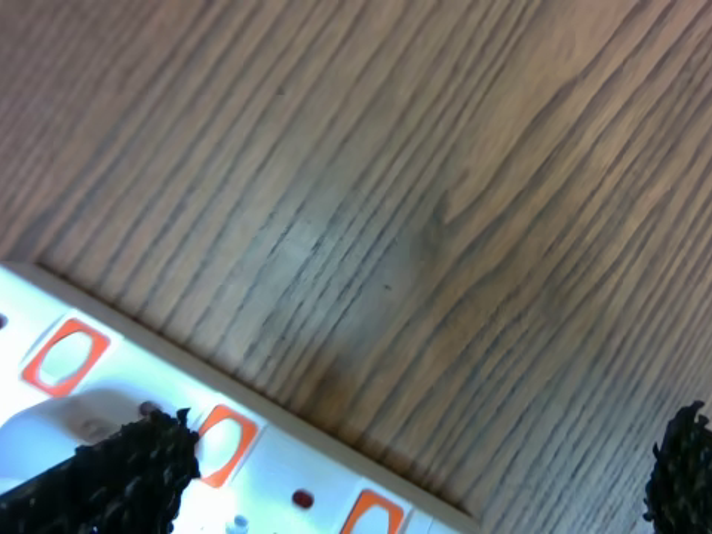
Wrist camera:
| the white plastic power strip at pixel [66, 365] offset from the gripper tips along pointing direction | 49 millimetres |
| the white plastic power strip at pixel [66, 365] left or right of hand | Left |
